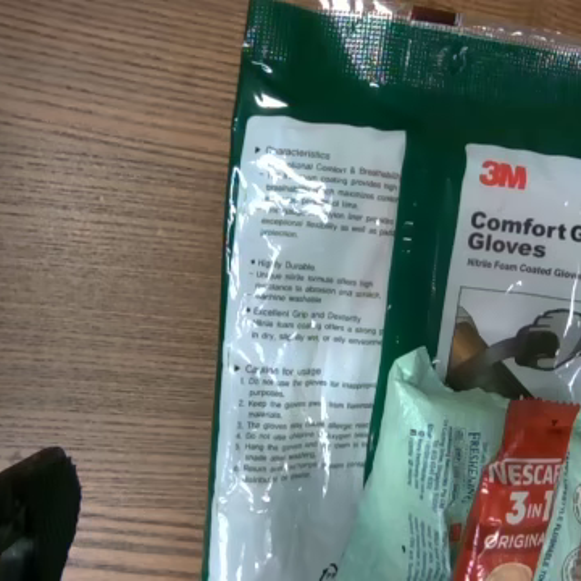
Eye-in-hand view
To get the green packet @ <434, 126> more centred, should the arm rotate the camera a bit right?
Yes

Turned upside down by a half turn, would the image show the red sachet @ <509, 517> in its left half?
Yes

